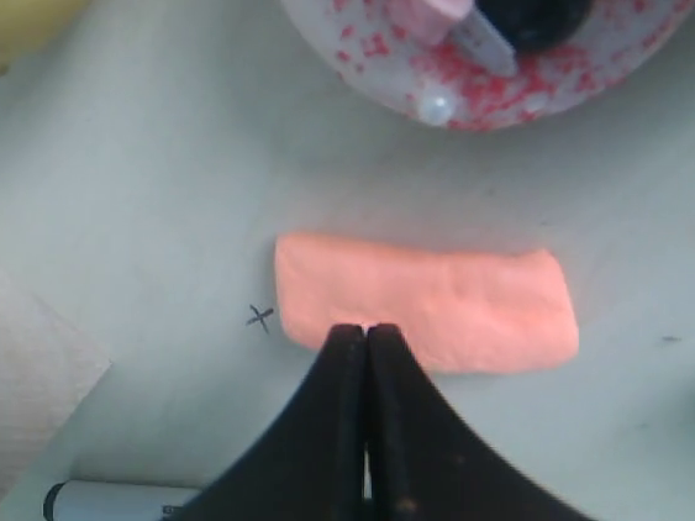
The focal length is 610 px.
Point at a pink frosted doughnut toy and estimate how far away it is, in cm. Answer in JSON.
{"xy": [458, 42], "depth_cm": 9.0}
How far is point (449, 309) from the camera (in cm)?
14.8
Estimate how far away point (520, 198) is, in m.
0.145
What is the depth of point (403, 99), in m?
0.100
